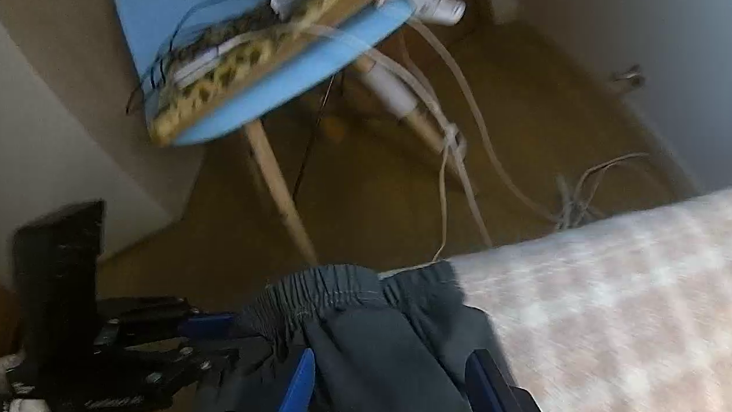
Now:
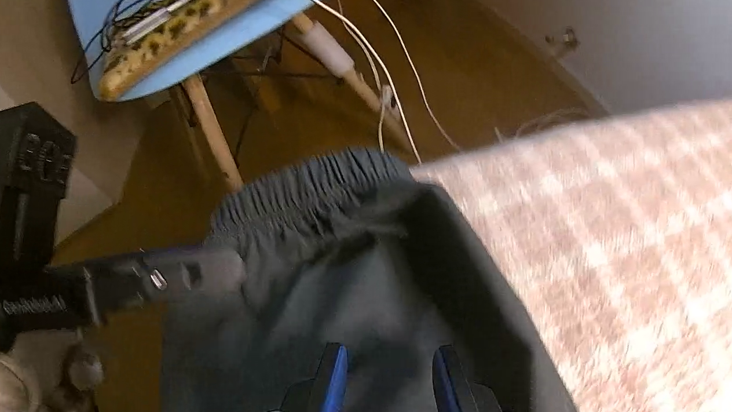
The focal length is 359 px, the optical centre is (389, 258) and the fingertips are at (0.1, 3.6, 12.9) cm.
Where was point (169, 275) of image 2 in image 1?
[214, 358]
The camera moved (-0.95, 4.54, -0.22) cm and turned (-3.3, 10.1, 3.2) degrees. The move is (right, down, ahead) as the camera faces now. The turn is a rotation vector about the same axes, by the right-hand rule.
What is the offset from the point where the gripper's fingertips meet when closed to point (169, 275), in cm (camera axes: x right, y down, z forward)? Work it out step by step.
Match in image 1: (214, 358)
Lens distortion: too large to triangulate
Depth: about 14.5 cm
Right of the camera: about -10.3 cm
Down from the camera: about 0.8 cm
Offset = (right, down, depth) - fingertips = (-10.3, 0.8, 14.5) - (0.1, 3.6, 12.9) = (-10.4, -2.8, 1.6) cm
Between the fingers? no
